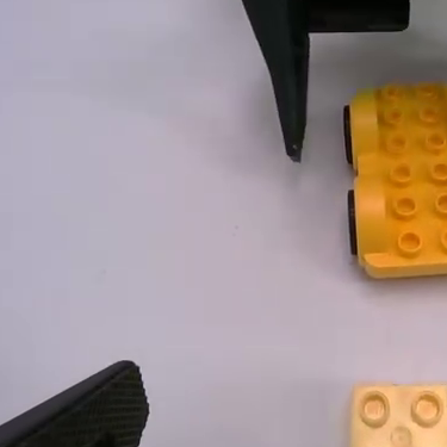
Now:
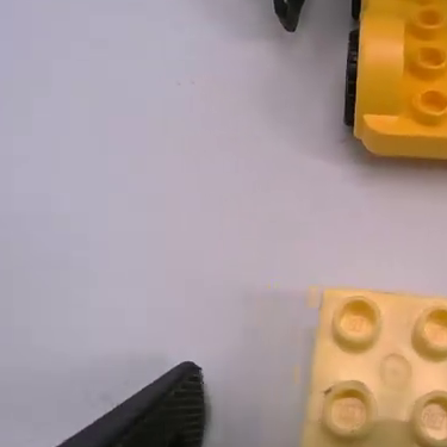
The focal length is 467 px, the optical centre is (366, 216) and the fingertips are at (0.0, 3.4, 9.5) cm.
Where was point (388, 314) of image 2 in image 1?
[393, 400]
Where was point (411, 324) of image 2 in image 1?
[408, 405]
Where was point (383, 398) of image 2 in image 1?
out of view
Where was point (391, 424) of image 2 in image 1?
out of view
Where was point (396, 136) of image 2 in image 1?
[388, 267]
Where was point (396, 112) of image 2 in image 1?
[386, 250]
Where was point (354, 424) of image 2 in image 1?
out of view
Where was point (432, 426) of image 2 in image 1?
out of view
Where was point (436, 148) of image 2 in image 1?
[417, 270]
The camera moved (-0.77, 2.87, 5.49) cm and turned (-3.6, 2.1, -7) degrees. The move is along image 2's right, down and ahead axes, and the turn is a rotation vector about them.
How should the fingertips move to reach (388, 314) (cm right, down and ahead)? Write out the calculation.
Same point in image 1: (393, 400)
Lens distortion: small
Corrected for the turn = (393, 400) rotated by (3.6, -2.1, 7) degrees = (355, 368)
Parallax in y = 368 - 314 = 54 px
Pixels from centre = 368 - 216 = 152 px
Depth = (focal length * move down - pixels from centre * move ahead) / parallax = (467 * 2.87 - 152 * 5.49) / 54 = (1340.29 - 834.48) / 54 = 505.81 / 54 = 9.4 cm
Right of the camera = (x - centre x) * depth / focal length = (388 - 366) * 9.4 / 467 = 0.4 cm
Down from the camera = (y - centre y) * depth / focal length = (314 - 216) * 9.4 / 467 = 2.0 cm
Offset = (right, down, depth) - fingertips = (0.4, 2.0, 9.4) - (0.0, 3.4, 9.5) = (0.4, -1.4, -0.1) cm
Between the fingers? maybe
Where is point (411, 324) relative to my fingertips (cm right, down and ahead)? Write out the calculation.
Same point in image 1: (408, 405)
Lens distortion: small
Corrected for the turn = (408, 405) rotated by (3.6, -2.1, 7) degrees = (369, 374)
Parallax in y = 374 - 324 = 50 px
Pixels from centre = 374 - 216 = 158 px
Depth = (focal length * move down - pixels from centre * move ahead) / parallax = (467 * 2.87 - 158 * 5.49) / 50 = (1340.29 - 867.42) / 50 = 472.87 / 50 = 9.5 cm
Right of the camera = (x - centre x) * depth / focal length = (411 - 366) * 9.5 / 467 = 0.9 cm
Down from the camera = (y - centre y) * depth / focal length = (324 - 216) * 9.5 / 467 = 2.2 cm
Offset = (right, down, depth) - fingertips = (0.9, 2.2, 9.5) - (0.0, 3.4, 9.5) = (0.9, -1.2, 0.0) cm
Between the fingers? maybe
